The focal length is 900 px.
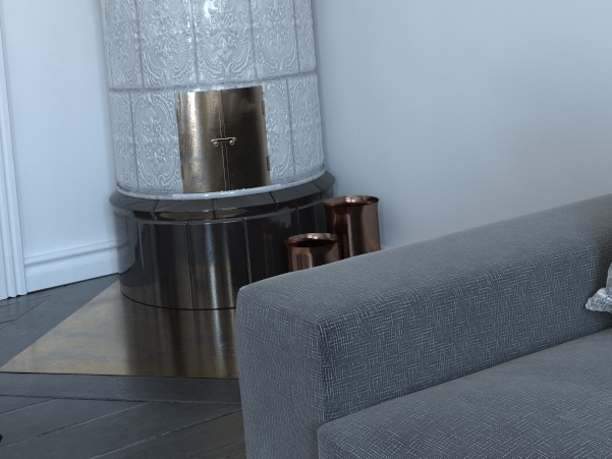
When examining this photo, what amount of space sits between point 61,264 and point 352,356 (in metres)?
2.19

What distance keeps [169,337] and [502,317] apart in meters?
1.43

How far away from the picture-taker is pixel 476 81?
245 centimetres

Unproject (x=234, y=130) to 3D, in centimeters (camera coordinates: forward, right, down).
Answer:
(271, -21, -30)

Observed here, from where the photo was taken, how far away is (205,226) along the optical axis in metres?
2.74

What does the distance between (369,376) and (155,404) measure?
3.50 ft

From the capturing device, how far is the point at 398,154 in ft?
9.14

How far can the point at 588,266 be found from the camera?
55.0 inches

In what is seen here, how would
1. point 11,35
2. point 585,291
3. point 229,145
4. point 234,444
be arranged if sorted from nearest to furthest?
point 585,291
point 234,444
point 229,145
point 11,35

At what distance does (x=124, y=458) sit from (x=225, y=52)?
1.24 m

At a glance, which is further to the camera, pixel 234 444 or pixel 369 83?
pixel 369 83

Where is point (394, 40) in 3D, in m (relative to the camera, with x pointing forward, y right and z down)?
(2.69, 0.27, -0.57)

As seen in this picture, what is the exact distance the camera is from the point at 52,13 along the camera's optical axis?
300 centimetres

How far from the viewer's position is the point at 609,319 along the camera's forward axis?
1.44 metres

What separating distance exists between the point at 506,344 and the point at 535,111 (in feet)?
3.68

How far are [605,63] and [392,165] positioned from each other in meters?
0.86

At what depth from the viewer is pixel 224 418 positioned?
2.06 metres

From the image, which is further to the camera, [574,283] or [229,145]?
[229,145]

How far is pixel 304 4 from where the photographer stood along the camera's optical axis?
9.32 feet

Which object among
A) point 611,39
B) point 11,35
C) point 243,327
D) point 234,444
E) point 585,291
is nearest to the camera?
point 243,327

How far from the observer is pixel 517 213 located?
2.43 m

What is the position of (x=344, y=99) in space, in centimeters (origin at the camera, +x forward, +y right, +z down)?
(296, 13, -43)

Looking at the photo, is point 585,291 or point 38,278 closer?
point 585,291
